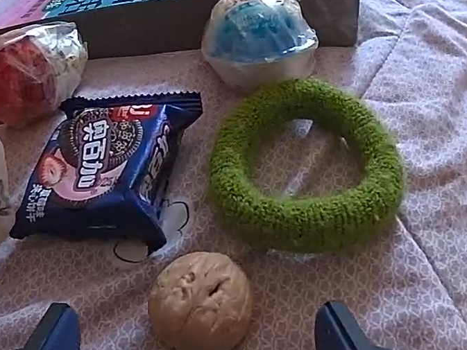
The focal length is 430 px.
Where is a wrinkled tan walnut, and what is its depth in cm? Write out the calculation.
Pixel: (200, 303)
Edges: (148, 305), (253, 305)
Size in the image = 253 − 148 = 105 px
Actual size ≈ 3.2 cm
Depth = focal length × actual size ÷ size in the image = 430 × 3.2 ÷ 105 = 13.1 cm
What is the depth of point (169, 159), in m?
0.172
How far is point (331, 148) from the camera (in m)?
0.167
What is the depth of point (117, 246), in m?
0.162
